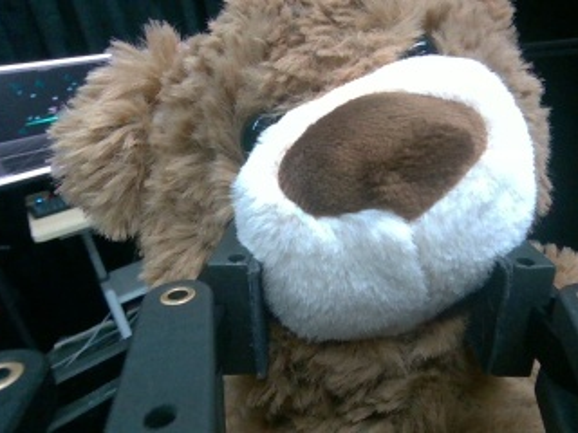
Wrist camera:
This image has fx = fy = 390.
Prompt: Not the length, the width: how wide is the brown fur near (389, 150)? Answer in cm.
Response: 2.5 cm.

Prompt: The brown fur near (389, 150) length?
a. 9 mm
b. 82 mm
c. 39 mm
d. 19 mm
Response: c.

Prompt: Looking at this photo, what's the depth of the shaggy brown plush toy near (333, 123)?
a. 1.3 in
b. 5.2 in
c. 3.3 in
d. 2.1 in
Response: c.

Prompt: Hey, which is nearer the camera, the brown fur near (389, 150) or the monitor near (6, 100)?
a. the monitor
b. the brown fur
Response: b.

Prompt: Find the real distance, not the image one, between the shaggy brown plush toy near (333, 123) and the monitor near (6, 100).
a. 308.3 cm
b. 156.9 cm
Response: b.

